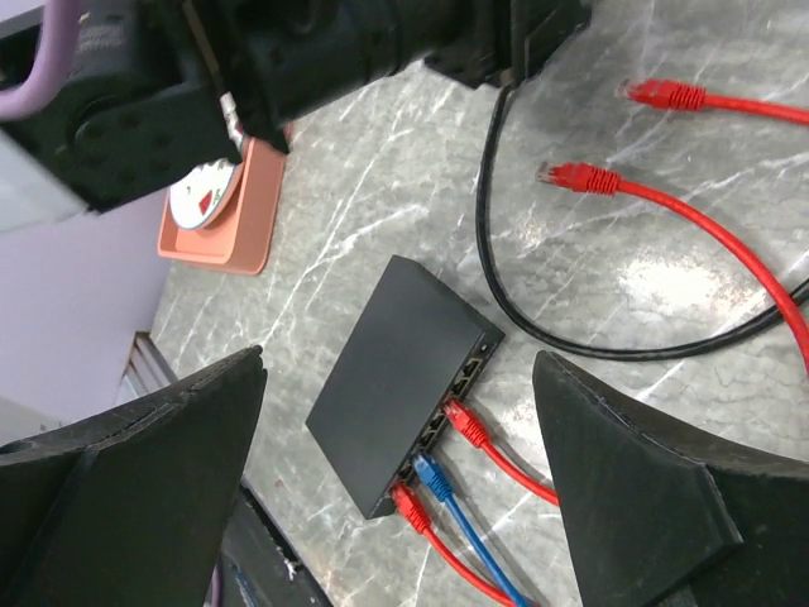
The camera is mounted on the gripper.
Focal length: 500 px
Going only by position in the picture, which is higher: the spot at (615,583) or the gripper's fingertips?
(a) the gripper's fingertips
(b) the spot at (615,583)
a
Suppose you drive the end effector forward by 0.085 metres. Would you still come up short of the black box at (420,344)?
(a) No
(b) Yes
b
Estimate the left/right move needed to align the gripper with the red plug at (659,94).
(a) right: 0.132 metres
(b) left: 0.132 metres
a
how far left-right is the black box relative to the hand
Right: 0.009 metres
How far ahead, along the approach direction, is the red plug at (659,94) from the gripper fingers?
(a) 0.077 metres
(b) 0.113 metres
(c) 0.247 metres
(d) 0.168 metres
d
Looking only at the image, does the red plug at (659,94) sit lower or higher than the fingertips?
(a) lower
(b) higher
b
